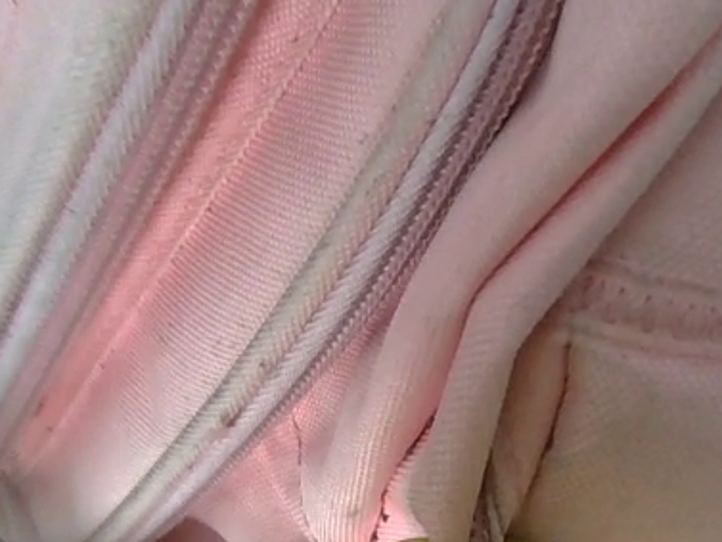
[request] Estimate the true distance between the spot at pixel (452, 253) and the spot at pixel (673, 362). A rough figure will do.
[reply] 1 inch
[request] Can you tell how far the spot at pixel (349, 154) is from the camera?
A: 8 inches
B: 4 inches
[reply] B
[request] In this picture, how far from the camera is the spot at pixel (638, 420)?
A: 2 inches
B: 6 inches
C: 1 inch
D: 3 inches
[reply] D
[request] I want to know how far the spot at pixel (577, 537) is from the camera.
A: 8 inches
B: 4 inches
[reply] B
[request] i need the depth for the spot at pixel (621, 456)
A: 7 inches
B: 3 inches
[reply] B
